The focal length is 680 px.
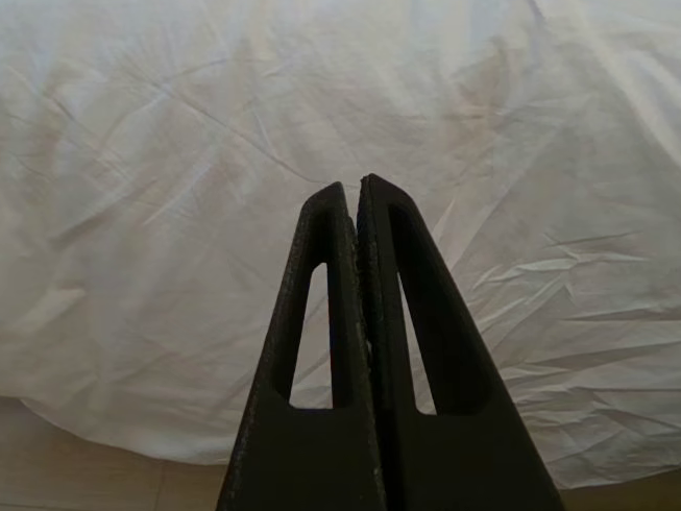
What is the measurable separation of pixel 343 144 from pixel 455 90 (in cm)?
7.3

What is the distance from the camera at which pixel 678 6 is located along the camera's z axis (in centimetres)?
39.1

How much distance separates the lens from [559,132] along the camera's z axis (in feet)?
1.313

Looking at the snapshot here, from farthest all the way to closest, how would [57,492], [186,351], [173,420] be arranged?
[57,492] → [173,420] → [186,351]

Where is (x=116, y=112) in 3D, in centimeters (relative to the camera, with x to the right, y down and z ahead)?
(-14.2, -9.1, 41.9)

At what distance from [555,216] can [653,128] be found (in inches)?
2.87

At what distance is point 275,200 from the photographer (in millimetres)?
428

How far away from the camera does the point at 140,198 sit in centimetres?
43.6

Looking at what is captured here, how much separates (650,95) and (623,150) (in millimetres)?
33

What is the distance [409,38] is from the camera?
40.1cm

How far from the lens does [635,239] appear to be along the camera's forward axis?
0.420 meters

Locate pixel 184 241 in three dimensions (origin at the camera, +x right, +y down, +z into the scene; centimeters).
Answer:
(-10.4, -0.9, 44.5)

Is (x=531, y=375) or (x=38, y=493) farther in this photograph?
(x=38, y=493)

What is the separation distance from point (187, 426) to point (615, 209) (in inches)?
13.91

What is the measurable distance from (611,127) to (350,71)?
0.500ft

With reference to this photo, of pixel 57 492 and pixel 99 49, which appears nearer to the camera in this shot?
pixel 99 49

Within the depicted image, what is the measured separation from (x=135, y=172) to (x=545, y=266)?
0.269 meters

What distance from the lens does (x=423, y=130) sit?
40.8 cm

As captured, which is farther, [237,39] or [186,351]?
[186,351]

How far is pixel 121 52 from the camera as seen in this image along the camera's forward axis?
412 mm

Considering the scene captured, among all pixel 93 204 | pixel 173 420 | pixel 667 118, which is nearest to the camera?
pixel 667 118

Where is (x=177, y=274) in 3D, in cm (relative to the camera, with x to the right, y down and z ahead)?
(-11.0, 1.3, 45.6)

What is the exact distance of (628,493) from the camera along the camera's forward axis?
2.444 feet
